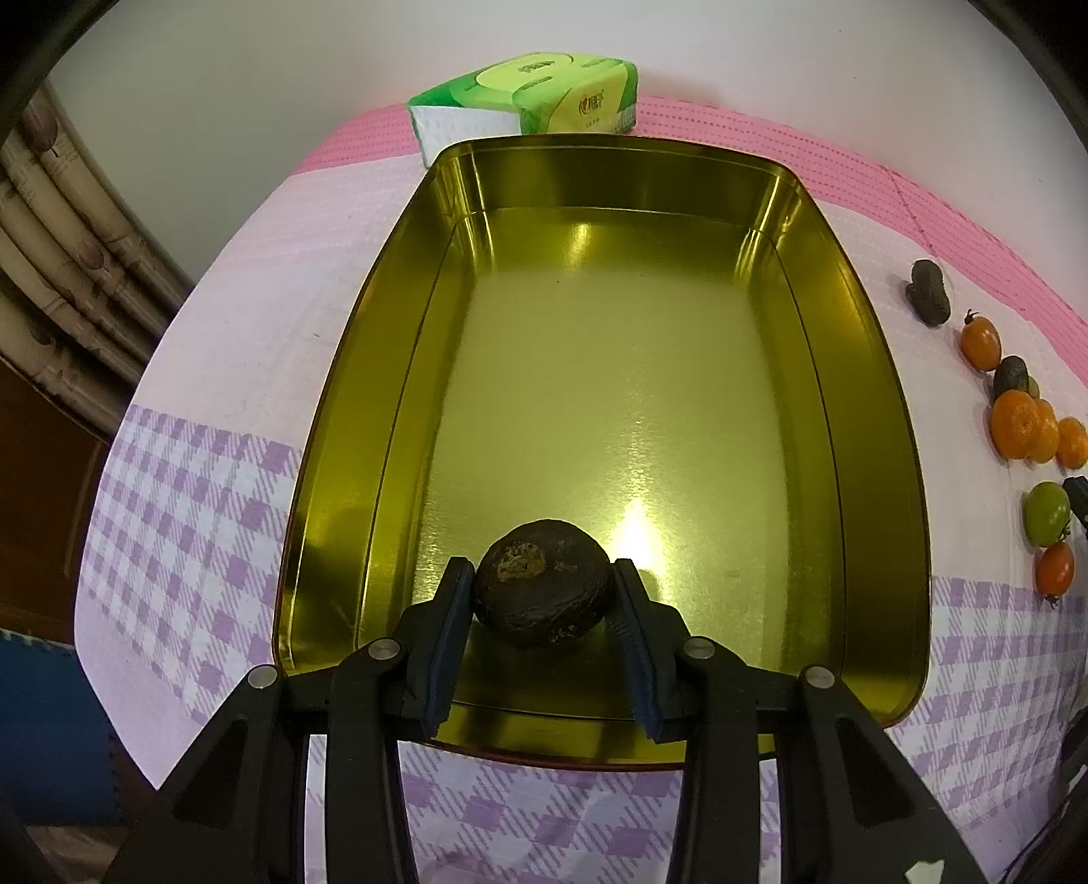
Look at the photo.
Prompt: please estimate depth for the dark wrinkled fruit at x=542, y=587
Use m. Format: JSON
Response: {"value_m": 0.103}

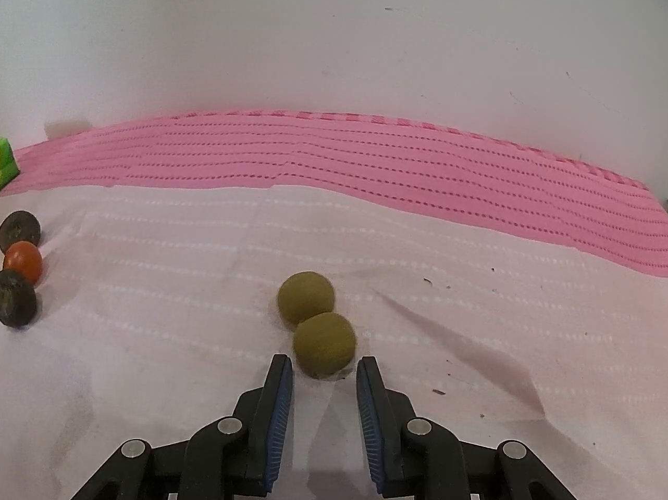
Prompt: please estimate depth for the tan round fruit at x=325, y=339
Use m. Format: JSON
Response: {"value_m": 0.119}

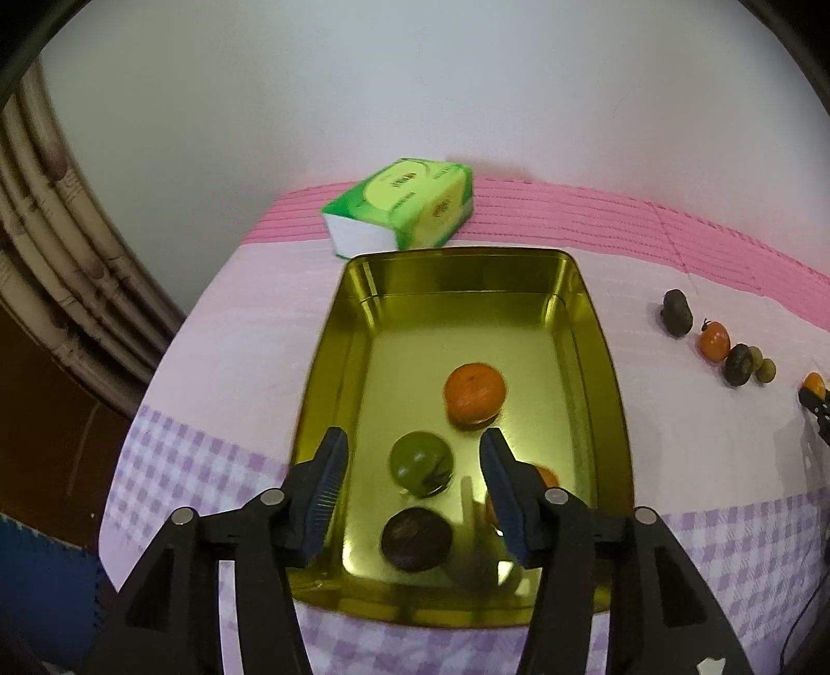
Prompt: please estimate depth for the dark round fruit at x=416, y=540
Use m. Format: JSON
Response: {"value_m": 0.142}

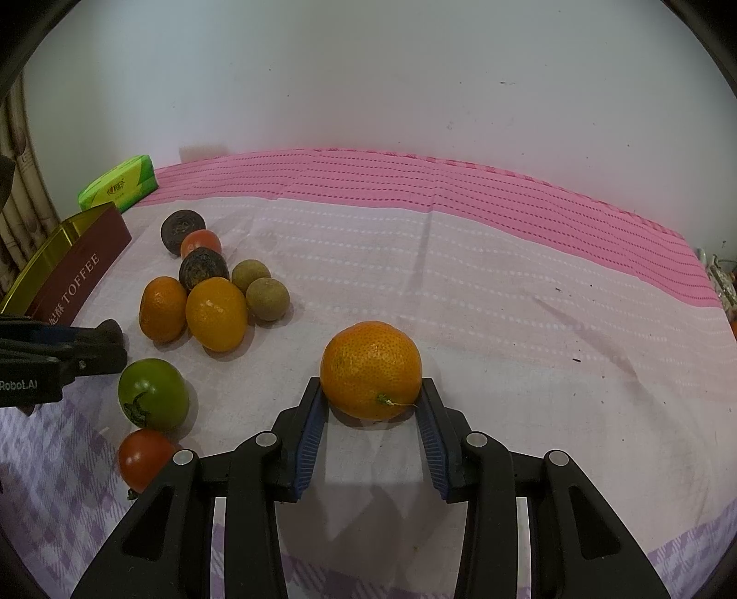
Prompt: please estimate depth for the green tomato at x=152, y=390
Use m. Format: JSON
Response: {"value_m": 0.093}

